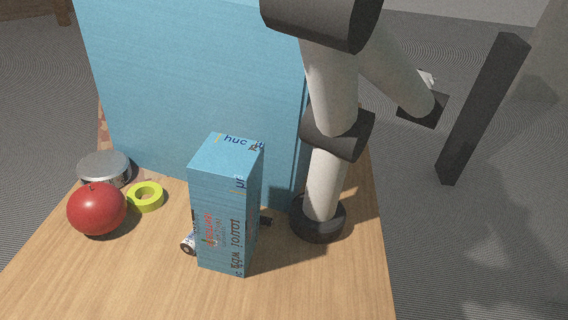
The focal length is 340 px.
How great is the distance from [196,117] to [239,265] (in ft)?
0.757

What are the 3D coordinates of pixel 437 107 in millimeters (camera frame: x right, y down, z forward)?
(284, -97, 632)

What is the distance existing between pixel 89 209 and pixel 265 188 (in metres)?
0.261

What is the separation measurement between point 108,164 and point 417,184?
165.8 cm

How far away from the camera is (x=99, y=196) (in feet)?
1.599

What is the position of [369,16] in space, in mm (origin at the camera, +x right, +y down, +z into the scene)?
(67, -112, 266)

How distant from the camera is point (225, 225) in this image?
16.61 inches

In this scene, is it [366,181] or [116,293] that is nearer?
[116,293]

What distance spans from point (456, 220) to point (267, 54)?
1600 mm

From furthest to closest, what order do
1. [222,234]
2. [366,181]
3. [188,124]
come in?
1. [366,181]
2. [188,124]
3. [222,234]

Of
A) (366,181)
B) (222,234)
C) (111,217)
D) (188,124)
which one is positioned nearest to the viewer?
(222,234)

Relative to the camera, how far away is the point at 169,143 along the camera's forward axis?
0.582 m

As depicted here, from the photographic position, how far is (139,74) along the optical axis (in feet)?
1.690

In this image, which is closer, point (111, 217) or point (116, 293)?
point (116, 293)

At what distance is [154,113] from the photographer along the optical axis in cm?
55.2

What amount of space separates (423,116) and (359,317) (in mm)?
381

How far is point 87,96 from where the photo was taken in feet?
7.421

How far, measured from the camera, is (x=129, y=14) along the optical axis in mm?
459

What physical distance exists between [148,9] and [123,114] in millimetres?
201

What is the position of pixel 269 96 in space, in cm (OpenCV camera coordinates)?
(-1.9, -8.6, 46.4)

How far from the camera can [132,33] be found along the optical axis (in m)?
0.476

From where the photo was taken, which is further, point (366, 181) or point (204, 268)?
point (366, 181)

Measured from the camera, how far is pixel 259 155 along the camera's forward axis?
40.8 cm
